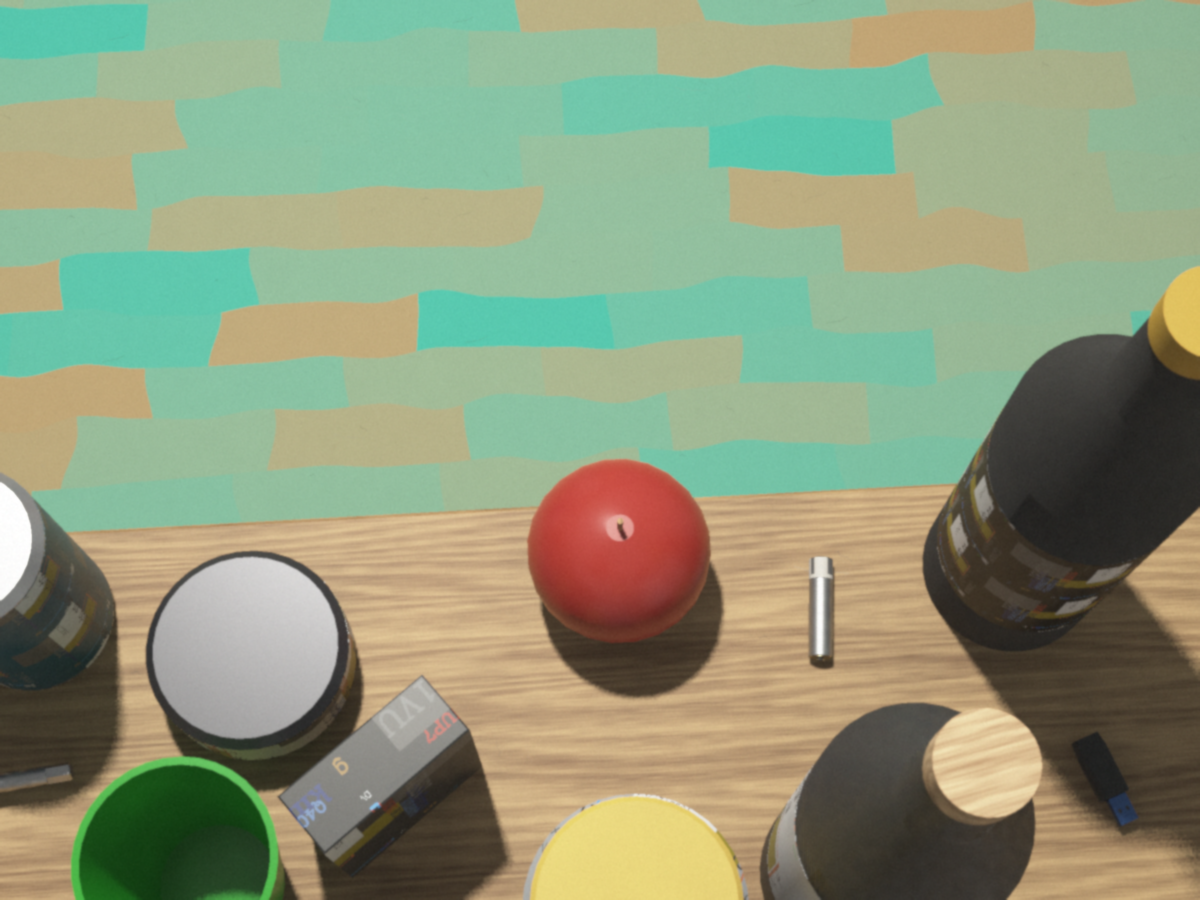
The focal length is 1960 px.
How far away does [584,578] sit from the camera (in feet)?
2.611

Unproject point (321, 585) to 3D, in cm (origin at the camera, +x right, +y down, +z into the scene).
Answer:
(-11.8, 5.7, 82.7)

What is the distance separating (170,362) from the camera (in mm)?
1645

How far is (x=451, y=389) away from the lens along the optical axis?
163.8 cm

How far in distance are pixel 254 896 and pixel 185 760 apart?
10.1 centimetres

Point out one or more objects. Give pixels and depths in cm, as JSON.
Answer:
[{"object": "can", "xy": [251, 655], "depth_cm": 81.6}, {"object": "plug", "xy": [1104, 776], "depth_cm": 82.7}]

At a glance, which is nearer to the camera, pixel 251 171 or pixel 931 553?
pixel 931 553

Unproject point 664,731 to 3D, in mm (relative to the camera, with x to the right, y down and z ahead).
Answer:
(28, 121, 842)

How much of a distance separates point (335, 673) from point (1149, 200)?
1100 mm

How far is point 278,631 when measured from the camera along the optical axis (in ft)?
2.688

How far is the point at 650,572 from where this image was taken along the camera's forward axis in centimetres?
79.5

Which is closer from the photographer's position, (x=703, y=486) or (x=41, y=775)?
(x=41, y=775)

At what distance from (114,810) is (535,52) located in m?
1.107

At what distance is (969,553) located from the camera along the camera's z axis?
2.549 ft

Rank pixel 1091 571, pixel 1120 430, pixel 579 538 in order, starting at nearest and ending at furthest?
1. pixel 1120 430
2. pixel 1091 571
3. pixel 579 538

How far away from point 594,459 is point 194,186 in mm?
425

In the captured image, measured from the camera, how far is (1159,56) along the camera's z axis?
1737 mm

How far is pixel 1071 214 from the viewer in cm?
169.0
